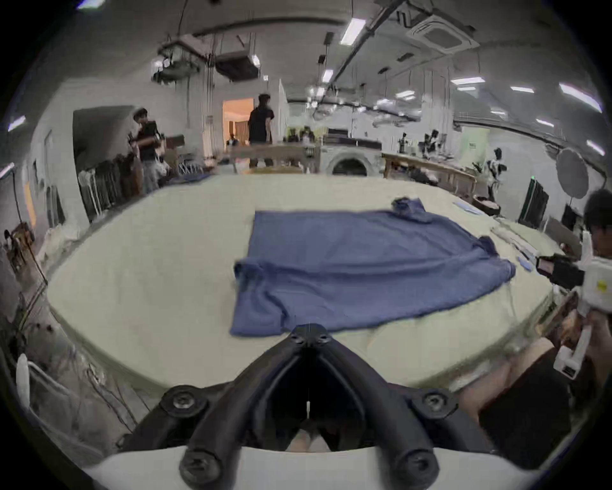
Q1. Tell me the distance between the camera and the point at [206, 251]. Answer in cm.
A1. 32.6

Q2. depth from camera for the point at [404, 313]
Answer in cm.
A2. 22.0

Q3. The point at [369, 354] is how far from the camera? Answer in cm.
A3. 17.6

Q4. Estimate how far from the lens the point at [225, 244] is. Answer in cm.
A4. 35.0

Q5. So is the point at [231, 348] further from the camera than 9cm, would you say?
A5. Yes

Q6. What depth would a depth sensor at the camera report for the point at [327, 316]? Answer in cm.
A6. 21.9

